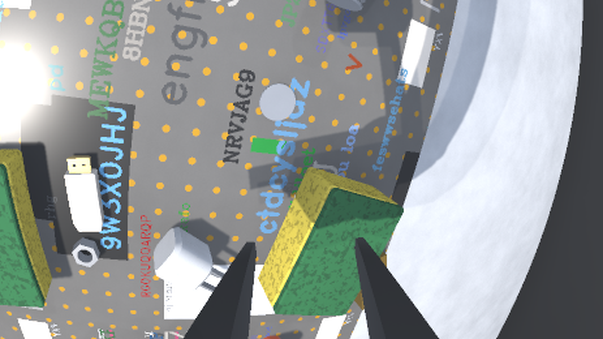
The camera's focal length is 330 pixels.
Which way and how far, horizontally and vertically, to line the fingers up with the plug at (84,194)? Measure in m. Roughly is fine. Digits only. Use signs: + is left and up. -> (0.13, 0.01)
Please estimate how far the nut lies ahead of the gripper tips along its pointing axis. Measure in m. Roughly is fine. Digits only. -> 0.02
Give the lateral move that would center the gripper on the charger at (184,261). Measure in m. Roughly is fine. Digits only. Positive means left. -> 0.07
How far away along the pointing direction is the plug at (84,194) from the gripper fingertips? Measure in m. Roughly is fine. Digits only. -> 0.03
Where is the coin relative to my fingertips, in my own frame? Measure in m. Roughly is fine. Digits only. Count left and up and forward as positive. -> (0.02, 0.04, 0.08)
